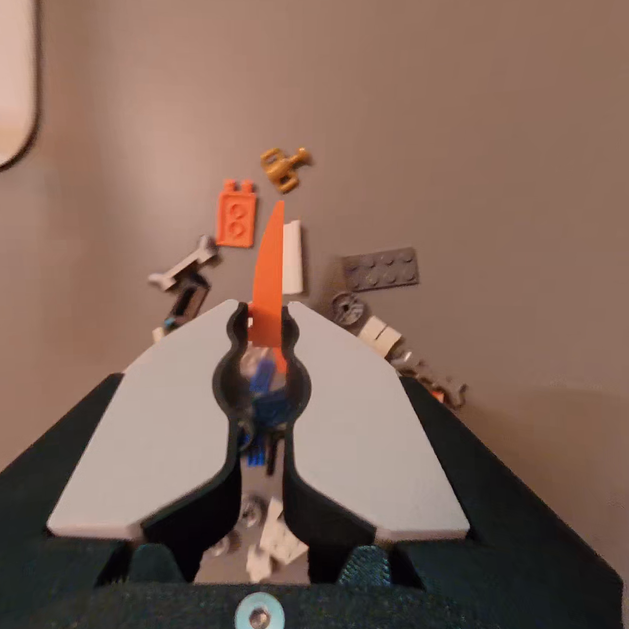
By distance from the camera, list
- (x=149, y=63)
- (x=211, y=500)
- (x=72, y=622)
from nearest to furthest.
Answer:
(x=72, y=622)
(x=211, y=500)
(x=149, y=63)

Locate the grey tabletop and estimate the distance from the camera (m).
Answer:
[520,111], 0.194 m

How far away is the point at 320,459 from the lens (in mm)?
74

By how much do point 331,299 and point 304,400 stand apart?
11.1 centimetres

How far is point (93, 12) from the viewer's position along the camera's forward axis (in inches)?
7.52

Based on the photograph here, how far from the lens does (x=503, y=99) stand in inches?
7.64

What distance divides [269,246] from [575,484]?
0.176 m

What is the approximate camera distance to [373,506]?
0.066 metres

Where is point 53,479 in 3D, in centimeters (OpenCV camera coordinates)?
(-4.4, 2.8, 6.3)

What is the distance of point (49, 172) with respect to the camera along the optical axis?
193 millimetres

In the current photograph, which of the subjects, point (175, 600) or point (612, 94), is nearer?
point (175, 600)

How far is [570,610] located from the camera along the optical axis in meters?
0.057

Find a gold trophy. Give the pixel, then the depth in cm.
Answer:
[283,168], 18.8 cm

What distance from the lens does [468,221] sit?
0.642ft

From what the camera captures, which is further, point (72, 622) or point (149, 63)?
point (149, 63)

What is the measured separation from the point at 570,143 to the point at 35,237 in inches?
9.85

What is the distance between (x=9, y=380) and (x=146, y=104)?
0.509 ft

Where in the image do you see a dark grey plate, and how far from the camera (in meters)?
[382,269], 0.193 meters

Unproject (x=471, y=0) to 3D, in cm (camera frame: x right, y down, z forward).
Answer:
(6.4, -13.2, 19.3)

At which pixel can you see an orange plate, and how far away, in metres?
(236, 213), 0.192 metres

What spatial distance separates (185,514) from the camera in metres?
0.062
